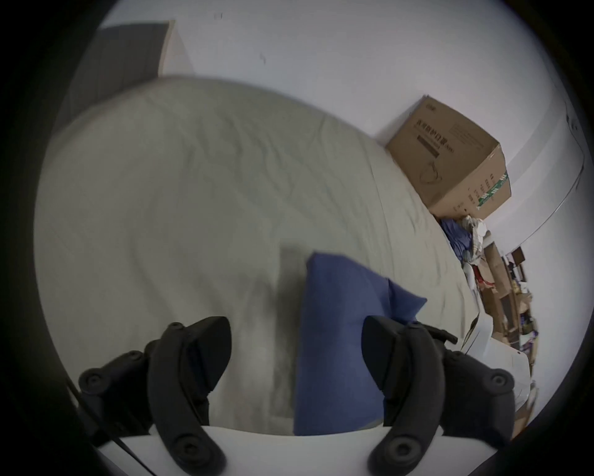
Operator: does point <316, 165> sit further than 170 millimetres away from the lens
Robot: yes
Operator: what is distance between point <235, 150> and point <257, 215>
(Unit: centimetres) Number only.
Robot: 16
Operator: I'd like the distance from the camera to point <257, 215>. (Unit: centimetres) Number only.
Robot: 23
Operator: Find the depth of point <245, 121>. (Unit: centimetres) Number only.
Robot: 37
